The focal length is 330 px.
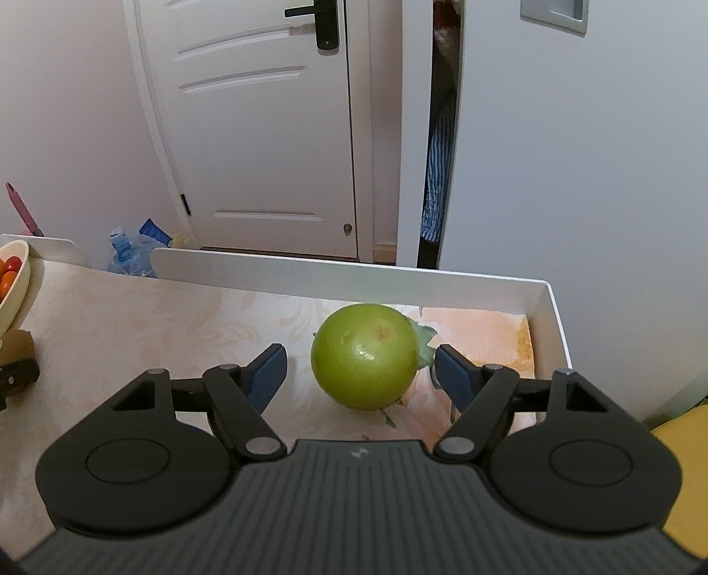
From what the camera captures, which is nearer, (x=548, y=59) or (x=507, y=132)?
(x=548, y=59)

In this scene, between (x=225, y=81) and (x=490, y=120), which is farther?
(x=225, y=81)

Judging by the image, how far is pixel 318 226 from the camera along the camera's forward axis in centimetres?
130.4

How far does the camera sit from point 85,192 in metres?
0.81

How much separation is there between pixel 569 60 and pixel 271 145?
1079 mm

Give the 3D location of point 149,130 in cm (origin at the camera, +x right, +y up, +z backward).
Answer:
(-84.7, 57.6, -105.4)

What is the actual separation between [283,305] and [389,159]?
94.2 cm

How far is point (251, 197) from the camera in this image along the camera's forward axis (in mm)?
1250

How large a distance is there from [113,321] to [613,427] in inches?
11.55

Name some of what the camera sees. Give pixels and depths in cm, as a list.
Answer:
- green apple (364, 356): 14.0 cm

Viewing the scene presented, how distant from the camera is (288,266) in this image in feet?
0.64

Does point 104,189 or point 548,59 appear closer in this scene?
point 548,59

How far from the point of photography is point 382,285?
0.19 metres

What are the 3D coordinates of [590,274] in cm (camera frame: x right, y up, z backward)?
(21.7, -0.2, -25.2)

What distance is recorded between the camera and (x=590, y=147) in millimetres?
178

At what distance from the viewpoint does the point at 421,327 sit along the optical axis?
0.19 metres

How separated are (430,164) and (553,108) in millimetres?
98

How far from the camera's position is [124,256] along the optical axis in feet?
2.67
